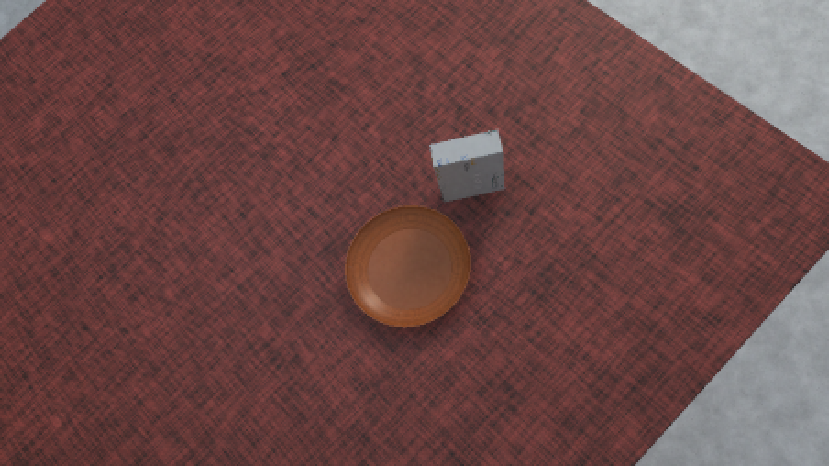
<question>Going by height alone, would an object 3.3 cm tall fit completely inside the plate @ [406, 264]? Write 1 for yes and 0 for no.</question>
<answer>0</answer>
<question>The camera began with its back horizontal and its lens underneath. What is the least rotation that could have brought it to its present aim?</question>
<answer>~22°</answer>
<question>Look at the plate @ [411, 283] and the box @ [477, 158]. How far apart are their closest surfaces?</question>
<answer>~2.2 cm</answer>
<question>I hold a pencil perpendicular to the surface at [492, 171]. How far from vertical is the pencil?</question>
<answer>~90°</answer>
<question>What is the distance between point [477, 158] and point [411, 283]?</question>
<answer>~19.5 cm</answer>
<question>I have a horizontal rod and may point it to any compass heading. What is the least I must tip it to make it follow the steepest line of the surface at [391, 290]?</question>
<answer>~0°</answer>
